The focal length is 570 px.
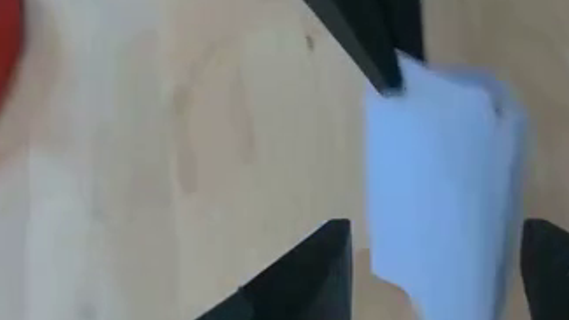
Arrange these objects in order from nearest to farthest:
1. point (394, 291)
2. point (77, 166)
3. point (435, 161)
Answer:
point (435, 161), point (394, 291), point (77, 166)

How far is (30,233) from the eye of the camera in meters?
0.309

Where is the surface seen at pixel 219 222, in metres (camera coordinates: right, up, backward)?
(-0.025, -0.025, -0.239)

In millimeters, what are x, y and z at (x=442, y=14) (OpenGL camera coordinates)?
(59, 55, -205)

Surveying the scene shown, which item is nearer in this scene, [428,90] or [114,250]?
[428,90]

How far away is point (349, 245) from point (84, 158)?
0.228 m

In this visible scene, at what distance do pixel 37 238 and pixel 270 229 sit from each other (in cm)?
14.2

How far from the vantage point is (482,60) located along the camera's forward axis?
19.0cm

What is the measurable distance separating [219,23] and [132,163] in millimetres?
77

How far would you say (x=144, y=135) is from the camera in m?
0.282

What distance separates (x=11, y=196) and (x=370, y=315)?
0.223 meters

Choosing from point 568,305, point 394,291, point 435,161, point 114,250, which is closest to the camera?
point 568,305

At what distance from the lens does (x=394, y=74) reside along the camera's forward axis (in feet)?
0.438

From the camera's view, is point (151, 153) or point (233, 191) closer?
point (233, 191)

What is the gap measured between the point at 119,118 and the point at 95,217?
0.049m

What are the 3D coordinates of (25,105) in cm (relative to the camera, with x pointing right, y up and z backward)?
(-14.3, 3.1, -34.8)

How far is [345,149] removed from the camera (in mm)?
213

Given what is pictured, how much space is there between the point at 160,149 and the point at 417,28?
167 millimetres

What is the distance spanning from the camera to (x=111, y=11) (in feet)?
1.075

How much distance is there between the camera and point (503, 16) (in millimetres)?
190

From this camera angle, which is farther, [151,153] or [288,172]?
[151,153]

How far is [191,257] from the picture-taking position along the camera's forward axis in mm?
242

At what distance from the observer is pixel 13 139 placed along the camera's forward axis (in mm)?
344
